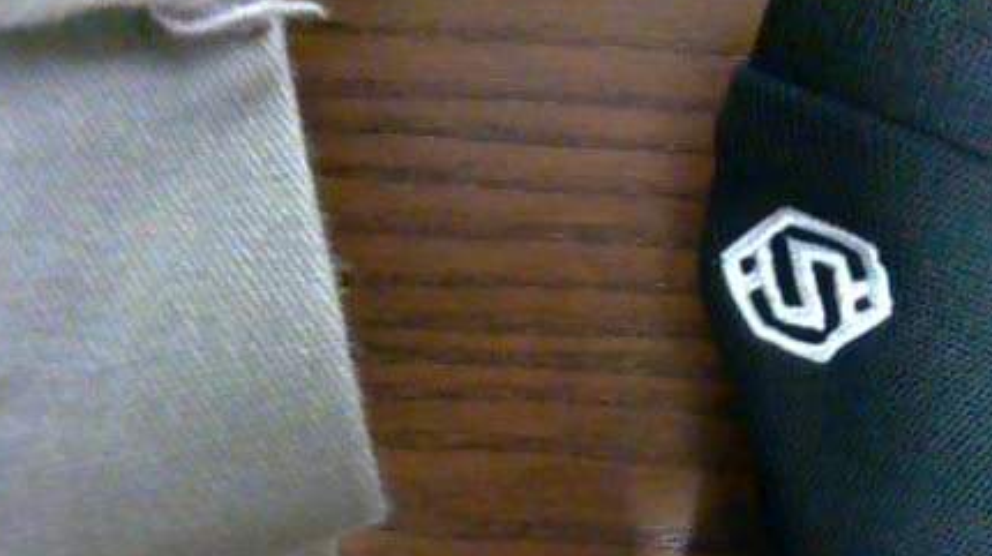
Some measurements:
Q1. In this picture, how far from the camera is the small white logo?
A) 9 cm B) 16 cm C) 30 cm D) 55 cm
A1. A) 9 cm

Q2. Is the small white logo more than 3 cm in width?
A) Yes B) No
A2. B) No

